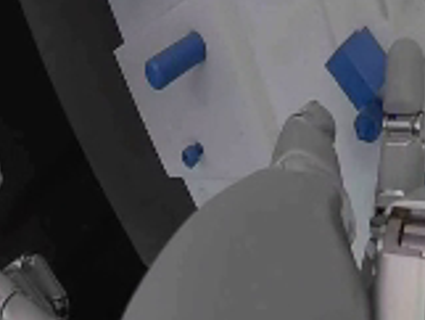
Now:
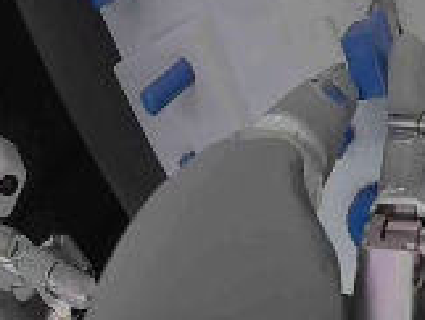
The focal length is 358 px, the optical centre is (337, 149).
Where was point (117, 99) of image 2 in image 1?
[115, 92]
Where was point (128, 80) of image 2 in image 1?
[129, 61]
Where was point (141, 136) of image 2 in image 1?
[139, 128]
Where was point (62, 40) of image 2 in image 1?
[61, 29]
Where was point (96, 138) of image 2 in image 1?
[92, 139]
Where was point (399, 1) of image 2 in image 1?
out of view
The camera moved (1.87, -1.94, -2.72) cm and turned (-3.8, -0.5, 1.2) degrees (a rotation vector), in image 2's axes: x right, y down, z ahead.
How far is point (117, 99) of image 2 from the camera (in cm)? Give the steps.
In image 1: (115, 92)
Lens distortion: too large to triangulate
Estimated depth ~ 34.4 cm
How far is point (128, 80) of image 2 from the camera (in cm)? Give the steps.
In image 1: (129, 61)
Lens distortion: too large to triangulate
Estimated depth ~ 27.9 cm
